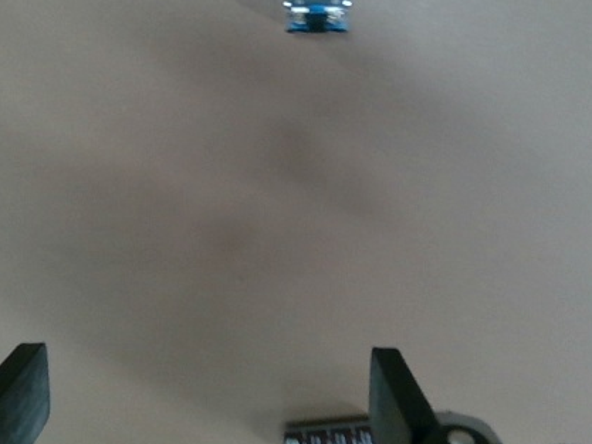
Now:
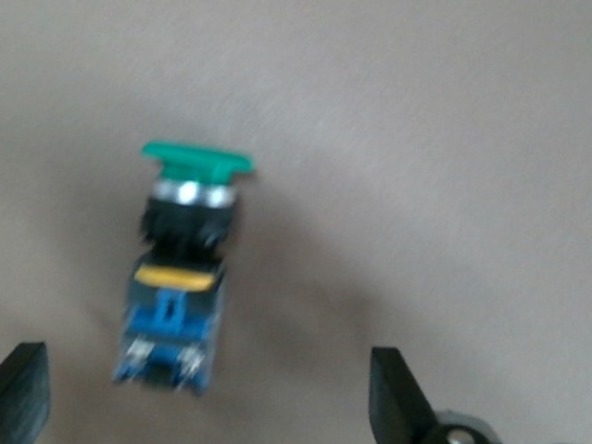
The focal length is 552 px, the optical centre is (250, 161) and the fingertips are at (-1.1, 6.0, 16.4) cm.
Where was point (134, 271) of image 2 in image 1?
out of view
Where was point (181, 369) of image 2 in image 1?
[329, 19]
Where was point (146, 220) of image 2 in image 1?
out of view
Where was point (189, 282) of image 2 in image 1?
out of view
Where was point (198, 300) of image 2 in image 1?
out of view
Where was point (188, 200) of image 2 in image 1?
out of view
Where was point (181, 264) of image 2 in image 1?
out of view
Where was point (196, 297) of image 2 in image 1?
out of view
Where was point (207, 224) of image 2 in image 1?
out of view
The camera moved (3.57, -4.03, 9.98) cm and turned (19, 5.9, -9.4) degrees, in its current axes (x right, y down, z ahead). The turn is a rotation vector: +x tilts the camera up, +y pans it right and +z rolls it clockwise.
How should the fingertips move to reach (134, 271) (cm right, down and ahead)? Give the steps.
Same point in image 1: out of view, so can't triangulate
Estimated depth ~ 17.4 cm
Right of the camera = (x - centre x) * depth / focal length = (134 - 250) * 17.4 / 552 = -3.7 cm
Down from the camera = (y - centre y) * depth / focal length = (271 - 161) * 17.4 / 552 = 3.5 cm
Offset = (right, down, depth) - fingertips = (-3.7, 3.5, 17.4) - (-1.1, 6.0, 16.4) = (-2.6, -2.5, 1.0) cm
If I closed now, would that point be between the fingertips? no
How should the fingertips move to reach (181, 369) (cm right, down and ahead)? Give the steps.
Same point in image 1: (329, 19)
Lens distortion: small
Corrected for the turn = (329, 19) rotated by (-19, -5.9, 9.4) degrees = (277, 215)
Shift in y = 215 - 369 = -154 px
Pixels from centre = 215 - 161 = 54 px
Depth = (focal length * move down - pixels from centre * move ahead) / shift = (552 * (-4.03) - 54 * 9.98) / (-154) = (-2224.56 - 538.92) / (-154) = -2763.48 / (-154) = 17.9 cm
Right of the camera = (x - centre x) * depth / focal length = (181 - 250) * 17.9 / 552 = -2.2 cm
Down from the camera = (y - centre y) * depth / focal length = (369 - 161) * 17.9 / 552 = 6.7 cm
Offset = (right, down, depth) - fingertips = (-2.2, 6.7, 17.9) - (-1.1, 6.0, 16.4) = (-1.1, 0.7, 1.5) cm
If I closed now, would that point be between the fingertips? maybe
